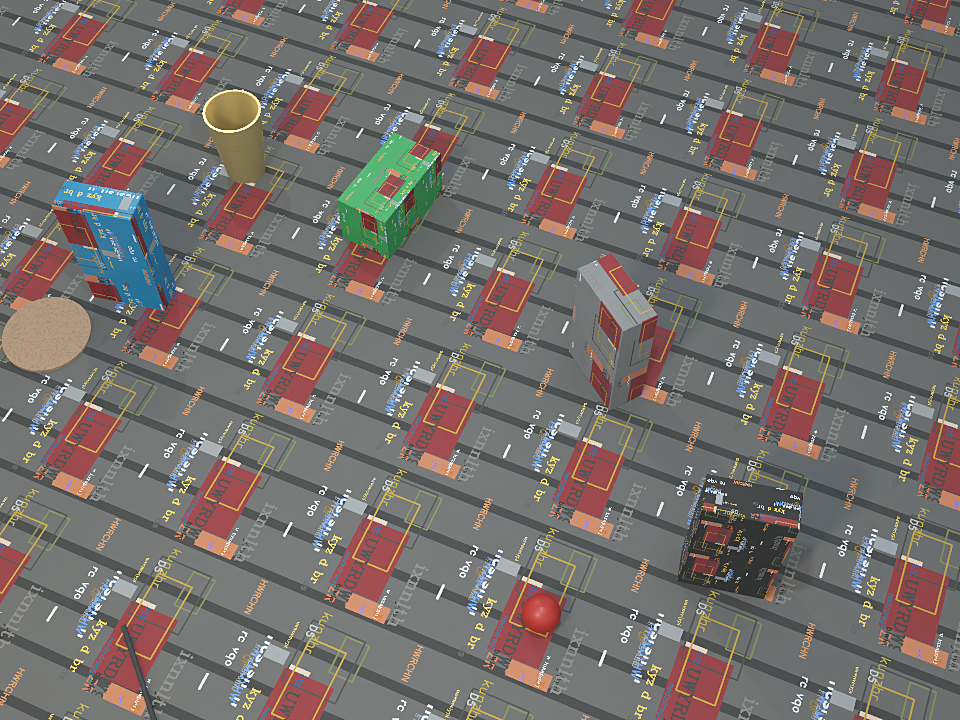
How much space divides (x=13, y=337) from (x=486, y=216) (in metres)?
0.582

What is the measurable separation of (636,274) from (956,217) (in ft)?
1.354

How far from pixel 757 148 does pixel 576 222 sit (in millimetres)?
268

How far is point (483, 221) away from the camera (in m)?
1.532

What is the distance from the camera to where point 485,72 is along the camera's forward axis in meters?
1.667

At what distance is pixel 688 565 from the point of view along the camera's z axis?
1240 millimetres

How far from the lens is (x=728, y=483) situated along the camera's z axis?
3.758 ft

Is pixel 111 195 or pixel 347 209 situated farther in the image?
pixel 347 209

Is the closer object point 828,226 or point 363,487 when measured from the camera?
point 363,487

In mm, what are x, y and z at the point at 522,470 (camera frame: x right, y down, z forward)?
(47, 121, 1348)

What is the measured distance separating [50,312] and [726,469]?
2.642ft

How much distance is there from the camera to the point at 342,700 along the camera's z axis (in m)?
1.215

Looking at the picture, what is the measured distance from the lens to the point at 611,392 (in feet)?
4.448

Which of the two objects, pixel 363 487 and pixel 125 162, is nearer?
pixel 363 487

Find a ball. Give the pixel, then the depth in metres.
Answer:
(541,613), 1.221 metres

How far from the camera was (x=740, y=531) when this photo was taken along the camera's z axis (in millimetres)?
1150

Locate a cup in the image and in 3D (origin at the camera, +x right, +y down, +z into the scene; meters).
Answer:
(240, 143), at (-0.290, -0.262, 1.492)

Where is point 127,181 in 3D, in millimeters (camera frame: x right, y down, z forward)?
(-449, -227, 1569)

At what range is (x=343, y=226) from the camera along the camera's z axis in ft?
4.916
